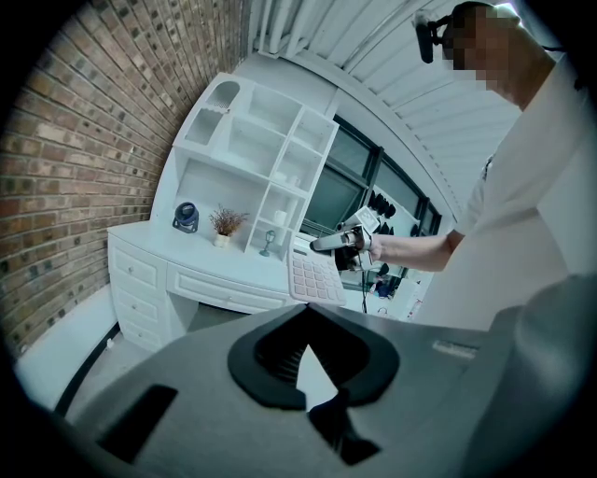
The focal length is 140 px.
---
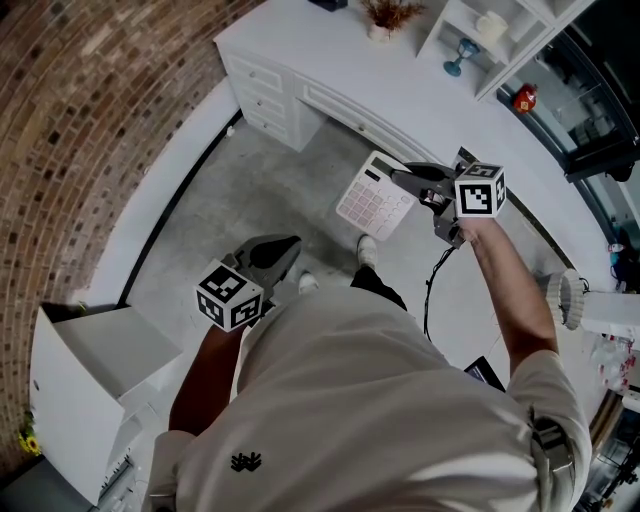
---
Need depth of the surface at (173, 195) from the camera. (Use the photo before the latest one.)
~0.84 m
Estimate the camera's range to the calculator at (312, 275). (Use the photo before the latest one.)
~0.25 m
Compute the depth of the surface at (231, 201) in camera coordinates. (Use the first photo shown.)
~1.05 m
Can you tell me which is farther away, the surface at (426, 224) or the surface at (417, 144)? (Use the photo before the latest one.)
the surface at (426, 224)
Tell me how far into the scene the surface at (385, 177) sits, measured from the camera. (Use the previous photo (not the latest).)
~2.04 m
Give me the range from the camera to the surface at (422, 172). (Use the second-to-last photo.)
~1.88 m
